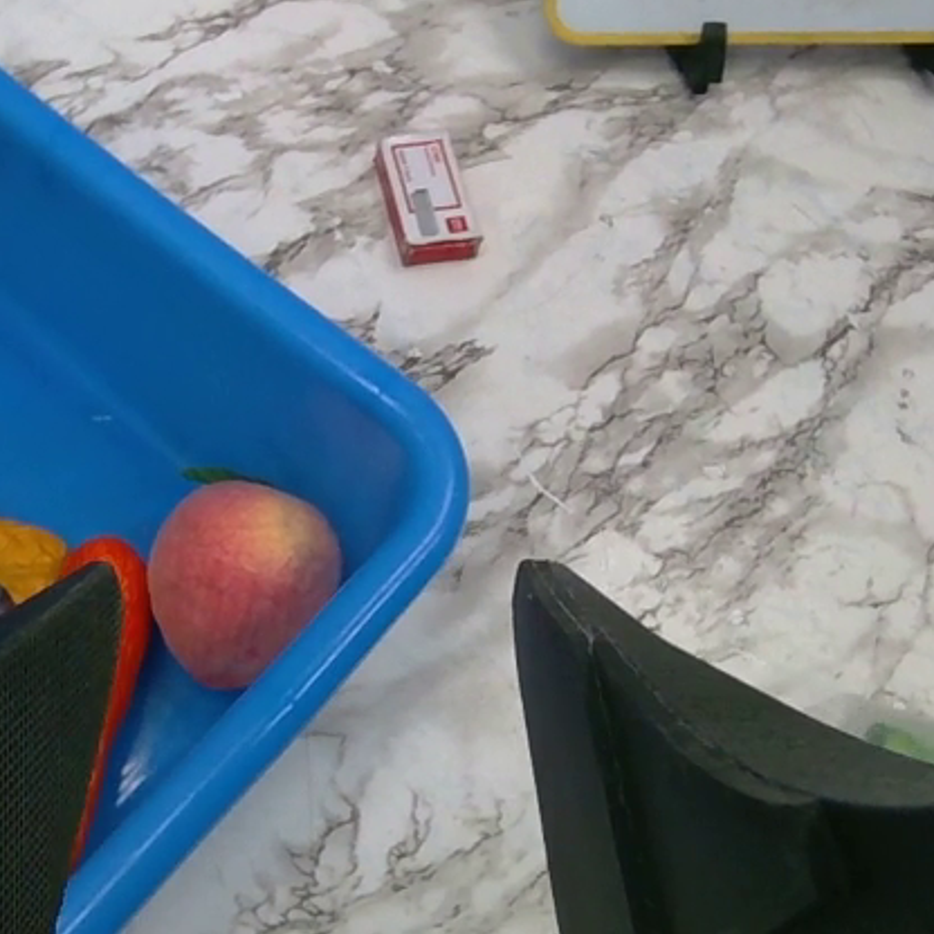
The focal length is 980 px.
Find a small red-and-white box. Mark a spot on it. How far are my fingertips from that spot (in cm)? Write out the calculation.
Where the fingertips would meet: pixel (315, 582), depth ≈ 14.9 cm
Small red-and-white box: pixel (429, 214), depth ≈ 47.5 cm
Forward = object depth - fingertip depth = 47.5 - 14.9 = 32.6 cm
Right of the fingertips ≈ 4.0 cm
Down from the fingertips ≈ -13.9 cm
Distance = √(forward² + right² + down²) = √(32.6² + 4.0² + (-13.9)²) = 35.7 cm
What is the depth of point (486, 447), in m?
0.439
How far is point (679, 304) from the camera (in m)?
0.482
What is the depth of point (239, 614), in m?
0.327
